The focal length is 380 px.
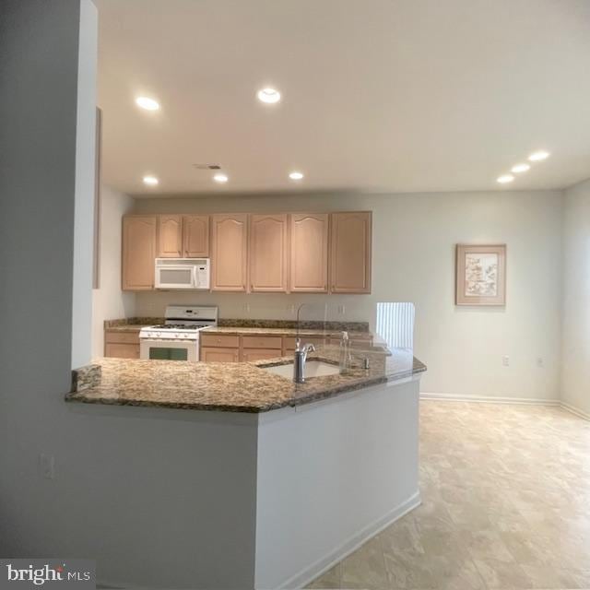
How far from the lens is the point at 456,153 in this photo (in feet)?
11.6

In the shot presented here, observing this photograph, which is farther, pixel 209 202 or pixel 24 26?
pixel 209 202

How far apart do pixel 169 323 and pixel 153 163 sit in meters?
2.18

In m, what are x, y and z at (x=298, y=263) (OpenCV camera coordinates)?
(0.04, -0.39, 4.75)

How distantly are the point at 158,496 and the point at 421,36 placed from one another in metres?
2.44

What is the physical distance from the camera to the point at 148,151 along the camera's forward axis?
3.57 m

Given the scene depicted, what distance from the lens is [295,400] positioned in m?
1.60

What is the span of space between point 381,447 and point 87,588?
150cm

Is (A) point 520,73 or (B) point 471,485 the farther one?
(B) point 471,485

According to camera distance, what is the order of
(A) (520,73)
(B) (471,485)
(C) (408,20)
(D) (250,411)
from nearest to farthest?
(D) (250,411), (C) (408,20), (A) (520,73), (B) (471,485)

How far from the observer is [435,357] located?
498cm

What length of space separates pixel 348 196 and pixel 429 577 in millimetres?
4160

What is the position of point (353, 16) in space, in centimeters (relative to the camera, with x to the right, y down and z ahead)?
(27, -127, 176)

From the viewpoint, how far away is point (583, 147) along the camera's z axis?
3.37m

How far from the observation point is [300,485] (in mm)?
1718

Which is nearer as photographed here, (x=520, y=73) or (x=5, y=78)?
(x=5, y=78)

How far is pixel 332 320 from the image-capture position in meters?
4.95

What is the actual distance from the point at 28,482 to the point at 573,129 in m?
4.18

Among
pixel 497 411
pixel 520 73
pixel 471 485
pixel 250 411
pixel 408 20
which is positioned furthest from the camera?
pixel 497 411

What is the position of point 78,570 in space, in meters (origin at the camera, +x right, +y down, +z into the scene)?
(-0.91, 1.16, 1.62)

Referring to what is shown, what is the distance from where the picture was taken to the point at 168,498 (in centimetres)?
160

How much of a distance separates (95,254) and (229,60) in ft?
4.17

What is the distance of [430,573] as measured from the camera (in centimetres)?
187
